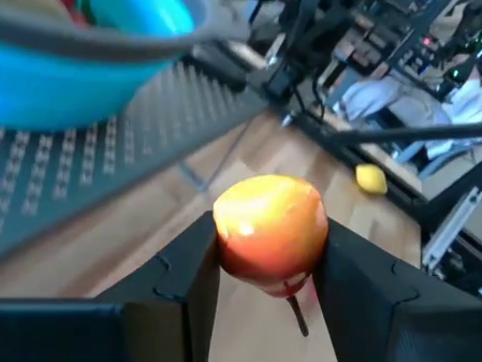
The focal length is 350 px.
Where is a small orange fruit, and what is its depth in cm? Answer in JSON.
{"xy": [269, 213], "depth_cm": 8.5}
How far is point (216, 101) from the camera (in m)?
0.307
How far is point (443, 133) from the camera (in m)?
0.573
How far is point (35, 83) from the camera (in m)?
0.147
